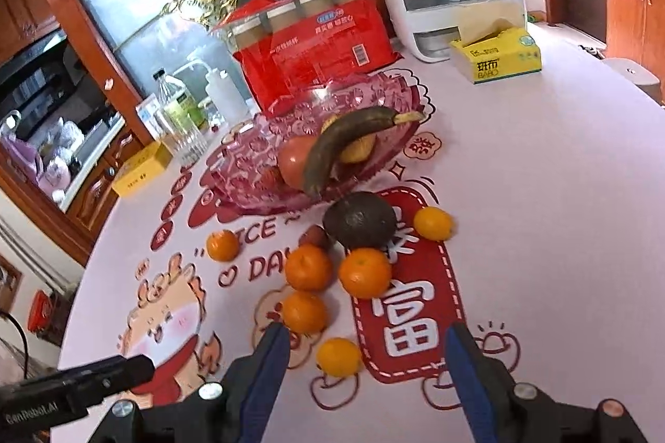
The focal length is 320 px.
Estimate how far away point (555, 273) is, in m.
0.244
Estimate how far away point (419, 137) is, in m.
0.402
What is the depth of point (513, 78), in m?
0.432
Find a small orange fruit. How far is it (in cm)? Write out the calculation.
Position in the image: (364, 270)
Opposite edges: (338, 273), (391, 273)
Size in the image = 391 - 338 = 53 px
Real size ≈ 4.5 cm
Depth = focal length · real size / size in the image = 320 · 4.5 / 53 = 27.2 cm
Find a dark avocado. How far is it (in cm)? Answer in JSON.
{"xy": [361, 221], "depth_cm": 28.2}
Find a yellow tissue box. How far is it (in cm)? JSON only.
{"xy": [509, 53], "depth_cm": 39.9}
